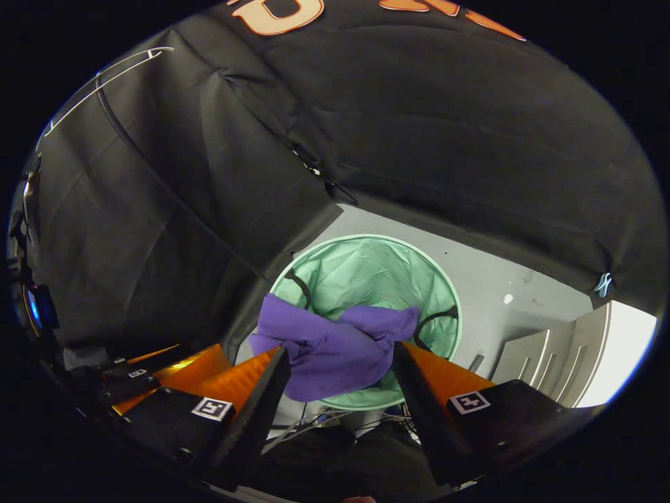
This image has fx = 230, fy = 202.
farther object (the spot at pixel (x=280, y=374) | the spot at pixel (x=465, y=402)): spot at pixel (x=280, y=374)
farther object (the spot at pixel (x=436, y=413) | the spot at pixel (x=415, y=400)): spot at pixel (x=415, y=400)
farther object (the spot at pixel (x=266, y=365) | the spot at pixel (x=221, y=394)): spot at pixel (x=266, y=365)
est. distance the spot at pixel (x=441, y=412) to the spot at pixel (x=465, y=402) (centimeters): 1.1
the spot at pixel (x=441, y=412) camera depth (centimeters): 6.2
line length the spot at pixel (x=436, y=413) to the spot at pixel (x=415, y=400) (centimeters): 2.5
